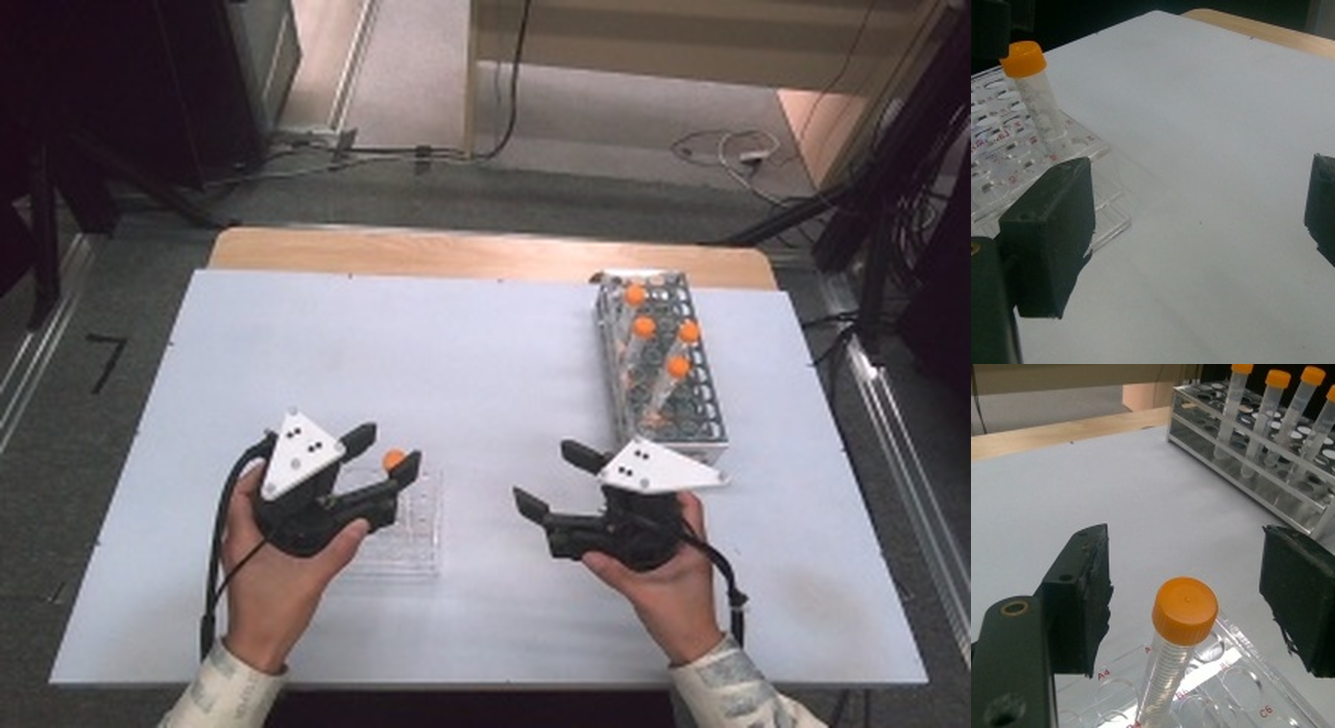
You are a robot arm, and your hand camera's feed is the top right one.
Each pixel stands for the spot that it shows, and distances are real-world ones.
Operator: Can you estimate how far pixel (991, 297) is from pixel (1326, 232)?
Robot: About 75 millimeters apart.
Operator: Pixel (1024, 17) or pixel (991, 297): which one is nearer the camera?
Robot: It's pixel (991, 297).
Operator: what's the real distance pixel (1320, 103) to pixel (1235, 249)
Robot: ~196 millimeters
